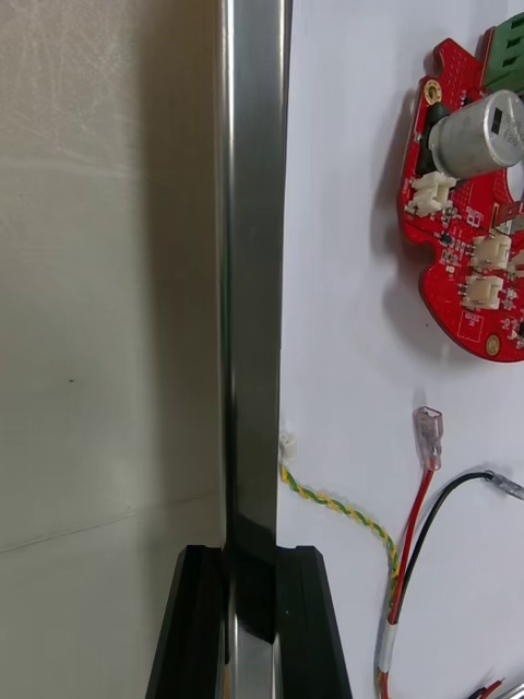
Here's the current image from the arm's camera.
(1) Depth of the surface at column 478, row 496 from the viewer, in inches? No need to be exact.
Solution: Depth: 7 in.
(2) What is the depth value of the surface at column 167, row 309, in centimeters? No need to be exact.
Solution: Roughly 11 cm from the viewpoint.
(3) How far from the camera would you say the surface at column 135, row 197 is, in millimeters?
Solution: Its depth is about 100 mm.
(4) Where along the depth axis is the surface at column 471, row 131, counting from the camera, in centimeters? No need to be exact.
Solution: About 11 cm from the camera.
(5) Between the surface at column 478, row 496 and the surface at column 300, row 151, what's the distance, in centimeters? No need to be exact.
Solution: Estimated: 16 cm.
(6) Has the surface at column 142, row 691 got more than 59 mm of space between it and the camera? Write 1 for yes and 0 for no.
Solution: 1
